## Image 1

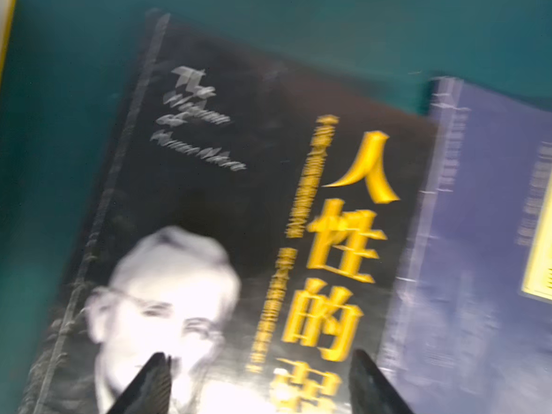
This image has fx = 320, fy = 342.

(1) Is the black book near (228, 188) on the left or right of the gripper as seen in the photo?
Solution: left
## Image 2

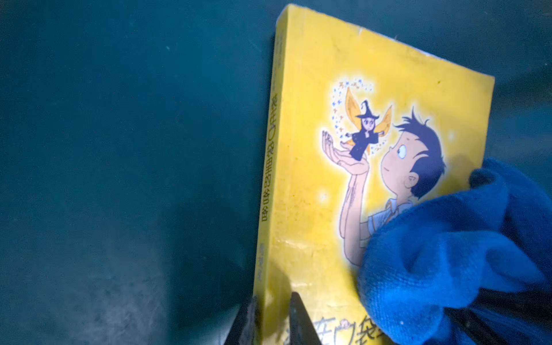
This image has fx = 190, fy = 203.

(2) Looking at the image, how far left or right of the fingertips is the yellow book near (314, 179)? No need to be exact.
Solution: 2cm to the right
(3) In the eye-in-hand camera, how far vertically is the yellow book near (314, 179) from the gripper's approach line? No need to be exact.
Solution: 5cm up
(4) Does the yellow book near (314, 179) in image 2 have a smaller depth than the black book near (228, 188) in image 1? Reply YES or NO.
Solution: YES
